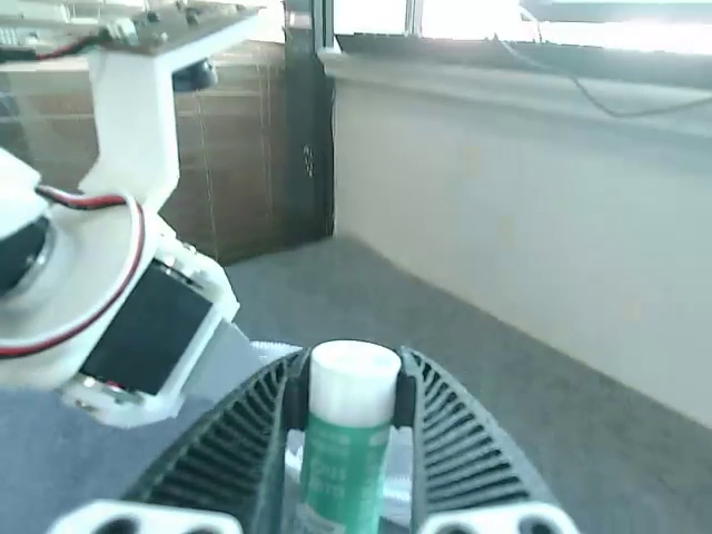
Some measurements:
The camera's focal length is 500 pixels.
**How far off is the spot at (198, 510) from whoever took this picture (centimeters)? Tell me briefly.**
From the lens, the spot at (198, 510) is about 7.7 cm away.

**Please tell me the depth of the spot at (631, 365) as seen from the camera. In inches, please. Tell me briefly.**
In camera coordinates, the spot at (631, 365) has a depth of 19.1 in.

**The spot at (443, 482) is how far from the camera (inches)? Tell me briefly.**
The distance from the camera to the spot at (443, 482) is 3.3 in.

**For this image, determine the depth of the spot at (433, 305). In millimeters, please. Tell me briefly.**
The spot at (433, 305) has a depth from the camera of 634 mm.

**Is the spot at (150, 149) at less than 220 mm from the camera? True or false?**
true

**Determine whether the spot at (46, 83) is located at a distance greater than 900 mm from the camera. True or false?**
false

